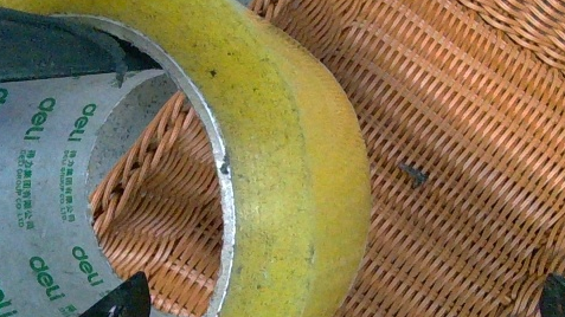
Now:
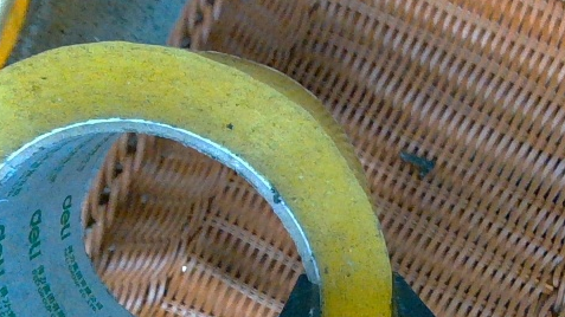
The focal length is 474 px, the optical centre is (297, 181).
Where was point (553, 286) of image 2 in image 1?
[511, 299]
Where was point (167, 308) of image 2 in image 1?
[171, 266]
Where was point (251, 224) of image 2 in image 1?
hidden
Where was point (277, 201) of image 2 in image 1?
moved
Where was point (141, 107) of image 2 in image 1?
moved
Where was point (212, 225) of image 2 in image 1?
hidden
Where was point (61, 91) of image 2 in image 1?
moved
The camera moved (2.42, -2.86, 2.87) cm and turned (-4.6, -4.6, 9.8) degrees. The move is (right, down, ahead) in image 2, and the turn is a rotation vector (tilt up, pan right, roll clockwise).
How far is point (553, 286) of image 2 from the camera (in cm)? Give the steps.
In image 1: (511, 299)
Lens distortion: small
Without the rotation = (511, 299) rotated by (4.6, 4.6, -9.8) degrees = (570, 221)
Shift in y = 221 − 286 = -65 px
Pixels from centre = 221 − 181 = 40 px
Depth = (focal length × move down − pixels from centre × move ahead) ÷ shift = (474 × (-2.86) − 40 × 2.87) ÷ (-65) = (-1355.64 − 114.8) ÷ (-65) = -1470.44 ÷ (-65) = 22.6 cm
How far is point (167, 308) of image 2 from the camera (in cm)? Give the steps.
In image 1: (171, 266)
Lens distortion: small
Without the rotation = (171, 266) rotated by (4.6, 4.6, -9.8) degrees = (225, 243)
Shift in y = 243 − 308 = -65 px
Pixels from centre = 243 − 181 = 62 px
Depth = (focal length × move down − pixels from centre × move ahead) ÷ shift = (474 × (-2.86) − 62 × 2.87) ÷ (-65) = (-1355.64 − 177.94) ÷ (-65) = -1533.58 ÷ (-65) = 23.6 cm
